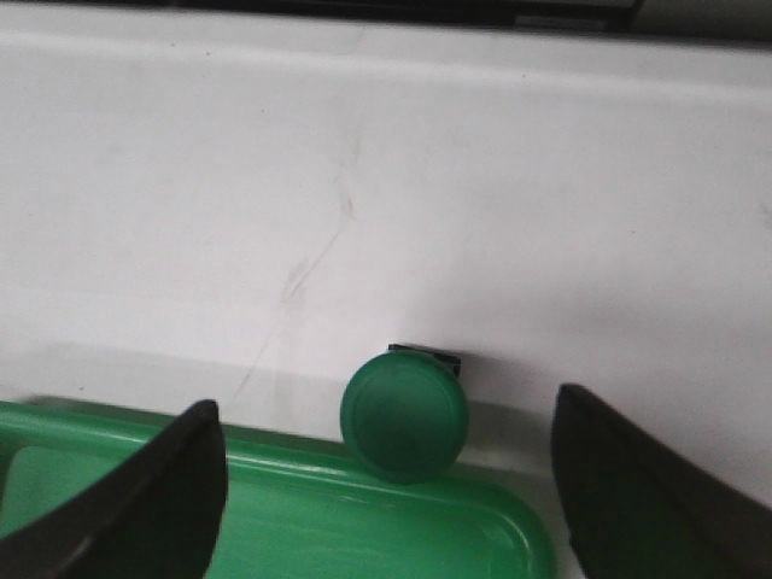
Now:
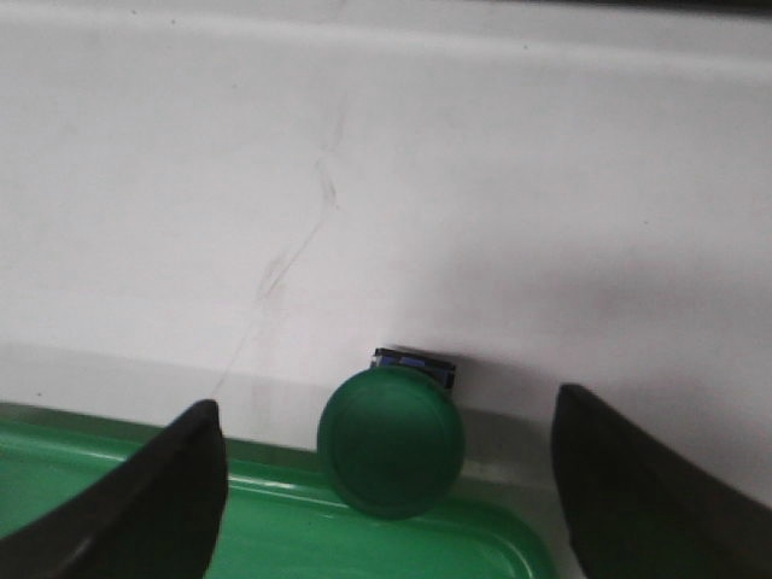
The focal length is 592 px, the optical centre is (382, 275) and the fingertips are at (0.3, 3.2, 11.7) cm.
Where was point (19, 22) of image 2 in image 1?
[69, 53]
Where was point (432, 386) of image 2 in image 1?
[441, 367]
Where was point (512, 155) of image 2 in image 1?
[513, 174]
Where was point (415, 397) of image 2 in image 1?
[425, 376]
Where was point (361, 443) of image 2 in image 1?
[378, 415]
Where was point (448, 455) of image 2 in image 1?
[454, 427]
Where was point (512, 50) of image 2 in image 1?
[512, 79]
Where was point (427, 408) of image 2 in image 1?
[436, 386]
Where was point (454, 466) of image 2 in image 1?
[459, 438]
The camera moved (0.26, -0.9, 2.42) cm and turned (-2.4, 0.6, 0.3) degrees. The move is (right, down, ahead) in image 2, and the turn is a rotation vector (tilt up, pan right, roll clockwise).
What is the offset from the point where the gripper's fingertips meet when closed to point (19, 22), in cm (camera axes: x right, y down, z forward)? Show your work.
Match in image 1: (69, 53)
Lens distortion: small
Corrected for the turn = (69, 53) rotated by (2.4, -0.6, -0.3) degrees = (54, 25)
Parallax in x = 54 − 19 = 35 px
Pixels from centre = 54 − 382 = -328 px
Depth = (focal length × move right − pixels from centre × move ahead) / parallax = (592 × 0.26 − (-328) × 2.42) / 35 = (153.92 − (-793.76)) / 35 = 947.68 / 35 = 27.1 cm
Right of the camera ≈ -16.4 cm
Down from the camera ≈ -11.5 cm
From the fingertips = (right, down, depth) − fingertips = (-16.4, -11.5, 27.1) − (0.3, 3.2, 11.7) = (-16.7, -14.7, 15.4) cm
Would the fingertips close on that exact spot? no
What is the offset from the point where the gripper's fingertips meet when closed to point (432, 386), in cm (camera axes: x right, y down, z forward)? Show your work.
Match in image 1: (441, 367)
Lens distortion: small
Corrected for the turn = (441, 367) rotated by (2.4, -0.6, -0.3) degrees = (435, 341)
Parallax in y = 341 − 386 = -45 px
Pixels from centre = 341 − 275 = 66 px
Depth = (focal length × move down − pixels from centre × move ahead) / parallax = (592 × (-0.9) − 66 × 2.42) / (-45) = (-532.8 − 159.72) / (-45) = -692.52 / (-45) = 15.4 cm
Right of the camera = (x − centre x) × depth / focal length = (432 − 382) × 15.4 / 592 = 1.3 cm
Down from the camera = (y − centre y) × depth / focal length = (386 − 275) × 15.4 / 592 = 2.9 cm
From the fingertips = (right, down, depth) − fingertips = (1.3, 2.9, 15.4) − (0.3, 3.2, 11.7) = (1.0, -0.3, 3.7) cm
Would the fingertips close on that exact spot? no
